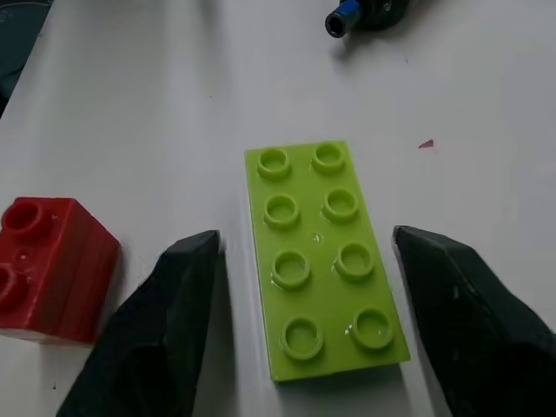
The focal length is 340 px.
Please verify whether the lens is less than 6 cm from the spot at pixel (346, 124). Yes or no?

no

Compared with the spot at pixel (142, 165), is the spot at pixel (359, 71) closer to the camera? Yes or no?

no

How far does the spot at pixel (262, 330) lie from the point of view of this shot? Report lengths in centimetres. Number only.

9.5

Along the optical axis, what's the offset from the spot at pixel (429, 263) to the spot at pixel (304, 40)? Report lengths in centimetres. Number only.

8.0

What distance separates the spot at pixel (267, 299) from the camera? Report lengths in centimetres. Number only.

8.2

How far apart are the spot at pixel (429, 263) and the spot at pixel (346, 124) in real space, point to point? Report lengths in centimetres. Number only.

7.2

